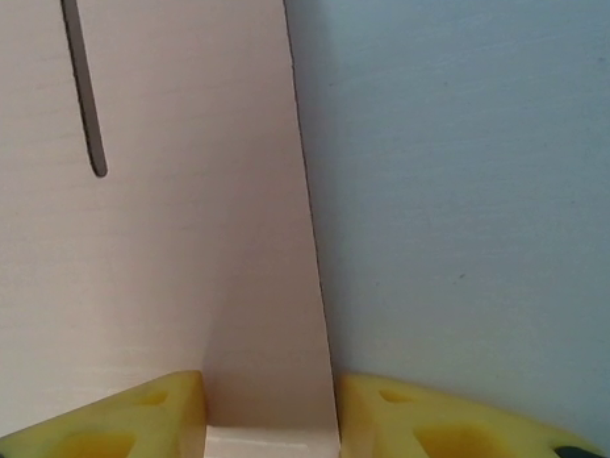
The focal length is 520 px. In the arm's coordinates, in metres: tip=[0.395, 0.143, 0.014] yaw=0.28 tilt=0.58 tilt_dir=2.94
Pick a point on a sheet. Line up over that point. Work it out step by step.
Sheet: pixel (42, 280)
Where the gripper would land: (273, 395)
Error right in the image: about -0.043 m
Error up in the image: about 0.018 m
Image right, in the arm's axes = (cos(yaw), sin(yaw)) = (cos(0.28), sin(0.28)) = (0.961, 0.276)
Image up, in the arm's axes = (-sin(yaw), cos(yaw)) = (-0.276, 0.961)
Move = error right * image right + error up * image up = -0.043 * (0.961, 0.276) + 0.018 * (-0.276, 0.961) = (-0.046, 0.005) m
Goal = tip + move = (0.395, 0.143) + (-0.046, 0.005) = (0.349, 0.148) m
Distance to move = sqrt((-0.046)^2 + 0.005^2) = 0.046 m
Lined up before the move (within 0.02 m)? 0.046 >= 0.02, so no
